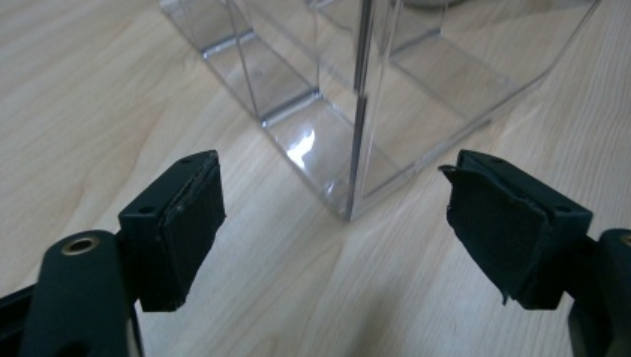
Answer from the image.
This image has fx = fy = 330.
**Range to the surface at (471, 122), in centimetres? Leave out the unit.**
18.6

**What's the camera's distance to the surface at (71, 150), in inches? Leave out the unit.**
7.2

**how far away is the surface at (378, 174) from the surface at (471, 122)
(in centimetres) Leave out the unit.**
6.7

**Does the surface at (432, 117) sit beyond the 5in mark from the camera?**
yes

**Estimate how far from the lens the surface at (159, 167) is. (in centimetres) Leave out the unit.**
17.5

